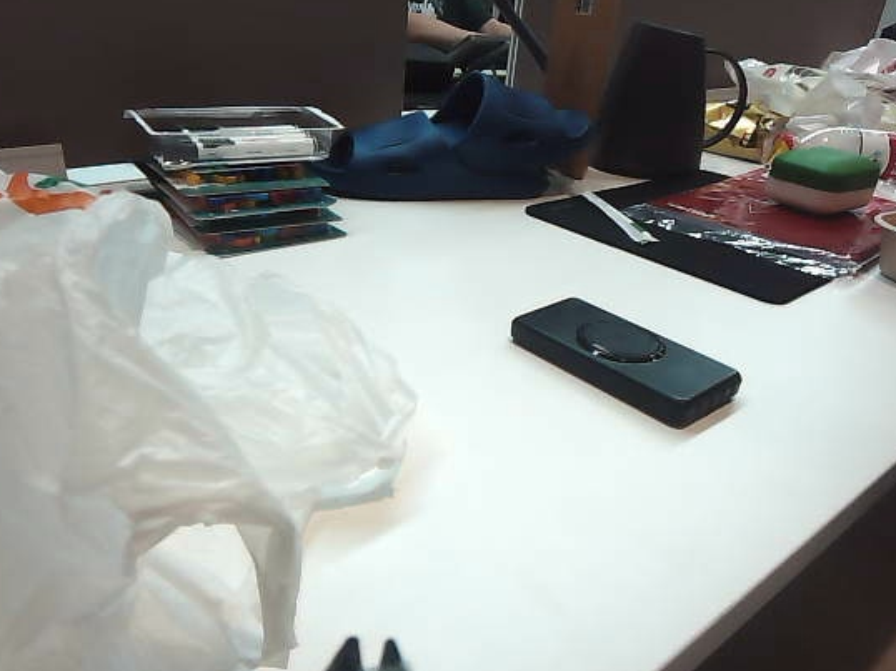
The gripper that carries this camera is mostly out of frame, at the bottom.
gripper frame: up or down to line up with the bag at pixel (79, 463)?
down
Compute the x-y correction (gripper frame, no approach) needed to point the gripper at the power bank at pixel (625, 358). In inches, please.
right by 4.7 in, down by 5.8 in
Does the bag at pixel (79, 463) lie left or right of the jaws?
left
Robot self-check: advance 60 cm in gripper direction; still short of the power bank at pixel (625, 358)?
no
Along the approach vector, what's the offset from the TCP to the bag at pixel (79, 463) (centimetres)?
about 9.8 cm
